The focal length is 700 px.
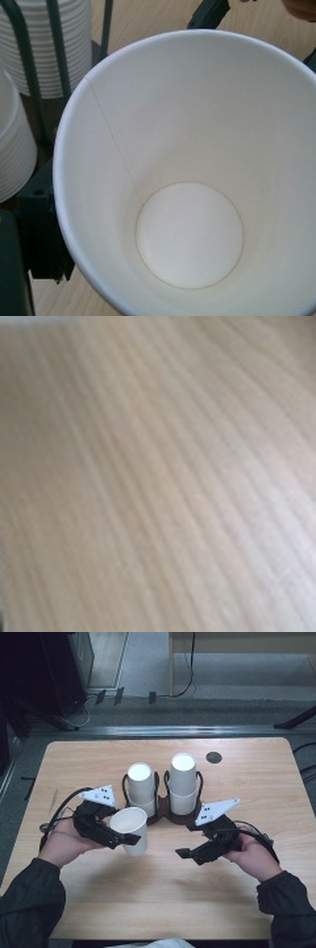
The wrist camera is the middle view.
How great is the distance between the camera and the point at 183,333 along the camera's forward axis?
25.1cm

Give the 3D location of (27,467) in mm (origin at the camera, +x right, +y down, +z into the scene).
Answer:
(-42, -2, 226)

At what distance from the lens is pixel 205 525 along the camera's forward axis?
0.674ft

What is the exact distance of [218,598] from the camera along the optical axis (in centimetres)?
19.1

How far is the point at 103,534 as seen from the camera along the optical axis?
0.208m

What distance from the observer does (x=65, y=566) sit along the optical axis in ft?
0.667

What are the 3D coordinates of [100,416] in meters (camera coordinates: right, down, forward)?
(-0.019, -0.019, 0.235)

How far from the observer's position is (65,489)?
21.9 cm

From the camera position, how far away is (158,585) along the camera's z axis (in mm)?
196

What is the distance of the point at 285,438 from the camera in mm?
219

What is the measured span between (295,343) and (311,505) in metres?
0.067

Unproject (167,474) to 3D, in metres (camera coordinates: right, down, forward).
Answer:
(0.003, 0.000, 0.218)

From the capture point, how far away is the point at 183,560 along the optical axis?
0.199 metres
